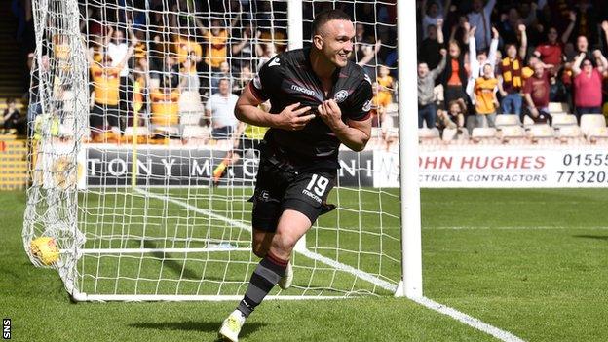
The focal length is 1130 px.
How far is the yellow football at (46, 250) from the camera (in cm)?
1050.0
